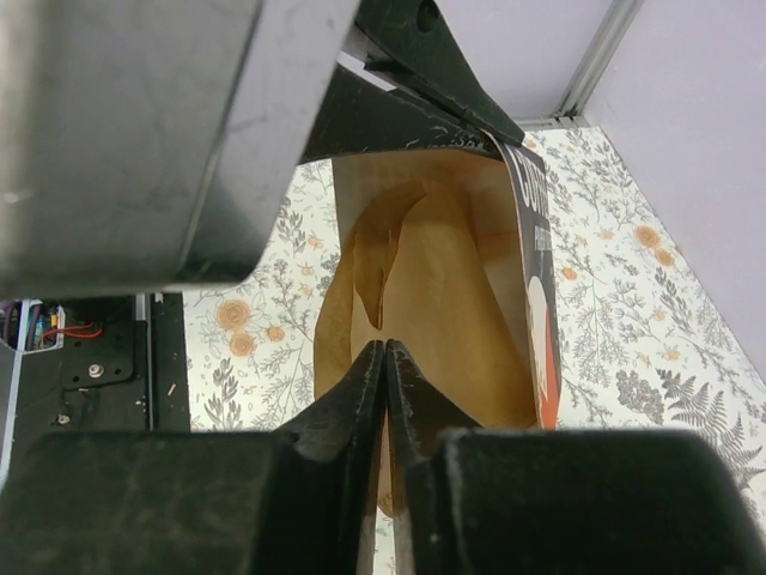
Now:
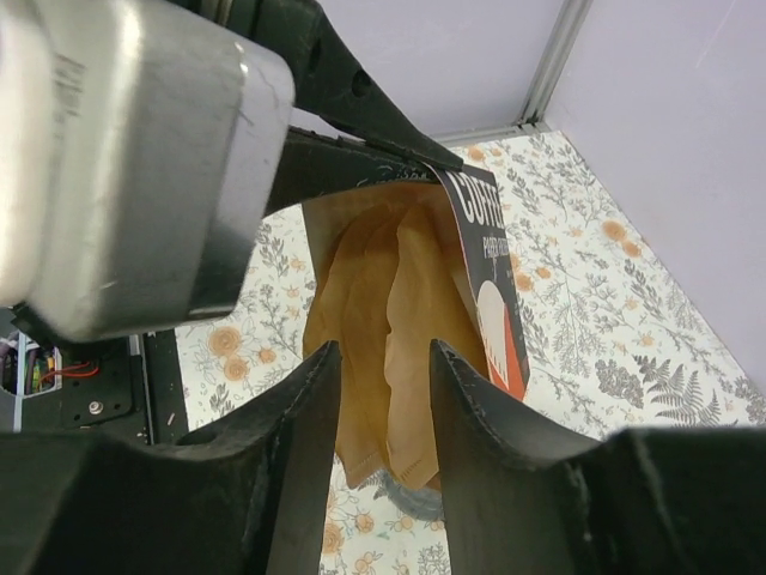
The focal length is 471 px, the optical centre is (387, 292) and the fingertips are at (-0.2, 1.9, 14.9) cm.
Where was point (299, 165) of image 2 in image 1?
[346, 106]
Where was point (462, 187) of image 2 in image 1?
[520, 165]
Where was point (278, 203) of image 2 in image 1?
[317, 151]
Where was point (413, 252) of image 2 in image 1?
[448, 237]
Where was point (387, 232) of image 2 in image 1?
[422, 211]
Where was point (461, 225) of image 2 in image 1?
[520, 208]
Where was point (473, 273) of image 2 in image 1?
[526, 265]
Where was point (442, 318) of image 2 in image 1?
[471, 314]
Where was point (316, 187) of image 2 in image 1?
[360, 140]
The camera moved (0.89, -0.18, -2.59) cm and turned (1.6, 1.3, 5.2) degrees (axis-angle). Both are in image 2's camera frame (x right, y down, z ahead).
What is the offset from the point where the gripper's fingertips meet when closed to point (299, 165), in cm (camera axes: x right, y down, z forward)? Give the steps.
Match in image 1: (346, 106)
Lens distortion: small
With the camera's turn undone = (346, 106) rotated by (-1.6, -1.3, -5.2) degrees = (320, 125)
Parallax in y = 125 - 165 = -40 px
Pixels from centre = 125 - 292 = -167 px
Depth = (focal length * move down - pixels from centre * move ahead) / parallax = (471 * (-0.18) - (-167) * (-2.59)) / (-40) = (-84.78 - 432.53) / (-40) = -517.31 / (-40) = 12.9 cm
Right of the camera = (x - centre x) * depth / focal length = (299 - 387) * 12.9 / 471 = -2.4 cm
Down from the camera = (y - centre y) * depth / focal length = (165 - 292) * 12.9 / 471 = -3.5 cm
Offset = (right, down, depth) - fingertips = (-2.4, -3.5, 12.9) - (-0.2, 1.9, 14.9) = (-2.2, -5.4, -2.0) cm
Between the fingers? no
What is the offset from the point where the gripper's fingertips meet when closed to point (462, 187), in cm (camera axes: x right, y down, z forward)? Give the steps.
Match in image 1: (520, 165)
Lens distortion: small
With the camera's turn undone = (520, 165) rotated by (-1.6, -1.3, -5.2) degrees = (496, 169)
Parallax in x = 496 - 462 = 34 px
Pixels from centre = 496 - 387 = 109 px
Depth = (focal length * move right - pixels from centre * move ahead) / parallax = (471 * 0.89 - 109 * (-2.59)) / 34 = (419.19 - (-282.31)) / 34 = 701.5 / 34 = 20.6 cm
Right of the camera = (x - centre x) * depth / focal length = (462 - 387) * 20.6 / 471 = 3.3 cm
Down from the camera = (y - centre y) * depth / focal length = (187 - 292) * 20.6 / 471 = -4.6 cm
Offset = (right, down, depth) - fingertips = (3.3, -4.6, 20.6) - (-0.2, 1.9, 14.9) = (3.5, -6.5, 5.7) cm
Between the fingers? no
